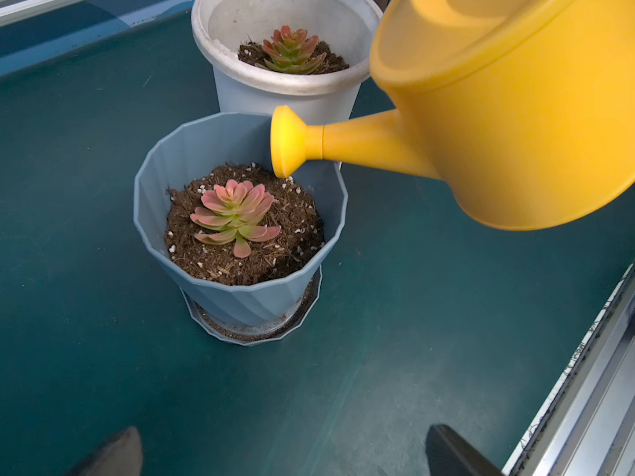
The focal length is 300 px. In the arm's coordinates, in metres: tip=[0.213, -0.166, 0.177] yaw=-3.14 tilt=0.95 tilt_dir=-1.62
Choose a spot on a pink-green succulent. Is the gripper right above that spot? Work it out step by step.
Pink-green succulent: at (234, 214)
Spot straight below the gripper: (270, 426)
Gap right in the image ~ -0.031 m
Gap up in the image ~ 0.126 m
Image right, in the arm's axes = (cos(yaw), sin(yaw)) = (cos(-3.14), sin(-3.14)) = (-1.000, -0.002)
Image up, in the arm's axes = (-sin(yaw), cos(yaw)) = (0.002, -1.000)
Move = gap right * image right + gap up * image up = -0.031 * (-1.000, -0.002) + 0.126 * (0.002, -1.000) = (0.031, -0.126) m
Target = tip + move = (0.213, -0.166) + (0.031, -0.126) = (0.244, -0.292) m
Distance to move = sqrt(0.031**2 + (-0.126)**2) = 0.130 m
Lined up (within 0.02 m)? 0.130 >= 0.02, so no
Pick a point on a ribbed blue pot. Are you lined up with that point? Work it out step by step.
Ribbed blue pot: at (247, 301)
Spot straight below the gripper: (270, 426)
Gap right in the image ~ -0.019 m
Gap up in the image ~ 0.063 m
Image right, in the arm's axes = (cos(yaw), sin(yaw)) = (cos(-3.14), sin(-3.14)) = (-1.000, -0.002)
Image up, in the arm's axes = (-sin(yaw), cos(yaw)) = (0.002, -1.000)
Move = gap right * image right + gap up * image up = -0.019 * (-1.000, -0.002) + 0.063 * (0.002, -1.000) = (0.019, -0.063) m
Target = tip + move = (0.213, -0.166) + (0.019, -0.063) = (0.232, -0.229) m
Distance to move = sqrt(0.019**2 + (-0.063)**2) = 0.066 m
Lined up (within 0.02 m)? 0.066 >= 0.02, so no
